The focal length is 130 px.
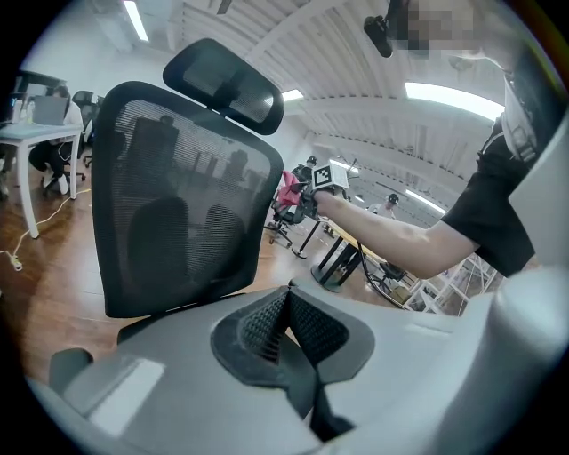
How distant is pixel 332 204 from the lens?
33.0 centimetres

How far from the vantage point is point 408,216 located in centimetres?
370.3

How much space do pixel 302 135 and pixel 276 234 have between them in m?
3.65

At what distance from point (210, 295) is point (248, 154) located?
1.436 ft

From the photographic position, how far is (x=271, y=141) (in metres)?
3.63

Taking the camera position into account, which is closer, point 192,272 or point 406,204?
point 192,272

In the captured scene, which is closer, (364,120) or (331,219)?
(331,219)

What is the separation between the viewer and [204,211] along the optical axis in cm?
28.5

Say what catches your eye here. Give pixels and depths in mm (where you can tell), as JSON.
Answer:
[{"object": "headrest", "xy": [227, 84]}, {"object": "cloth", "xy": [289, 189], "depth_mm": 467}]

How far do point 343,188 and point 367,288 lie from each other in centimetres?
272.3

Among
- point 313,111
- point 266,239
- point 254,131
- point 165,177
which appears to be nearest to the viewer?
point 165,177

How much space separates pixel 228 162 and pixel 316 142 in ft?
15.85

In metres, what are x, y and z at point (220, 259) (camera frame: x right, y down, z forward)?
(-0.183, 0.100, 0.341)

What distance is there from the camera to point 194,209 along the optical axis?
26.7 centimetres

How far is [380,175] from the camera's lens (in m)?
4.01

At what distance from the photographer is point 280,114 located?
33.9cm

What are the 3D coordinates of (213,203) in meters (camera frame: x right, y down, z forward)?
(-0.177, -0.049, 0.301)

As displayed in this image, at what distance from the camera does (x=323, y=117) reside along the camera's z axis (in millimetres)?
2961
